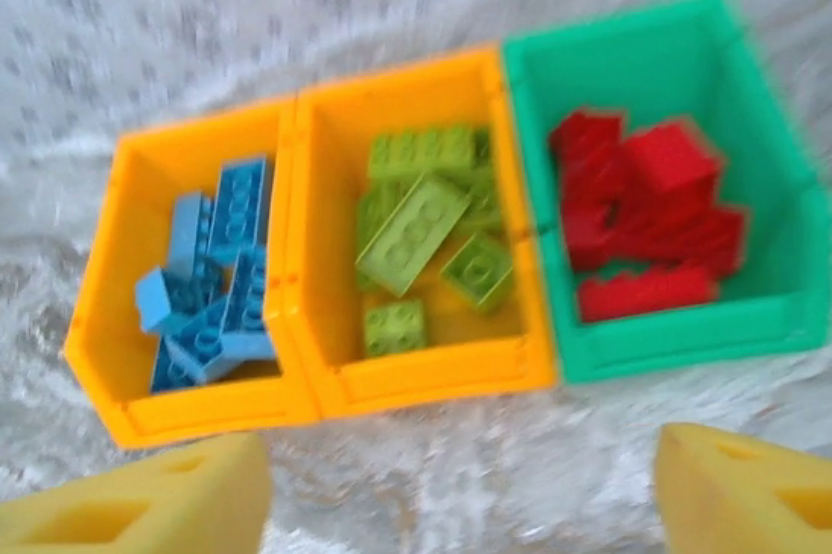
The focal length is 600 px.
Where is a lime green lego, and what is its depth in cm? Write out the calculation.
Pixel: (479, 268)
Edges: (460, 250), (507, 294)
Apparent span = sqrt((507 - 460)^2 + (294 - 250)^2) = 64 px
Real span ≈ 3.6 cm
Distance = focal length * real span / apparent span = 600 * 3.6 / 64 = 33.8 cm
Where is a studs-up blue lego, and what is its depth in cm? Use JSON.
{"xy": [241, 219], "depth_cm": 35.4}
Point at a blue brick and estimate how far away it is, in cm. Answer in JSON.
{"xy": [196, 344], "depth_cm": 32.0}
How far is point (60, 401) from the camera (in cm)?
38.0
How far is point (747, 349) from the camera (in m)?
0.27
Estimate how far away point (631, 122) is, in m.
0.36
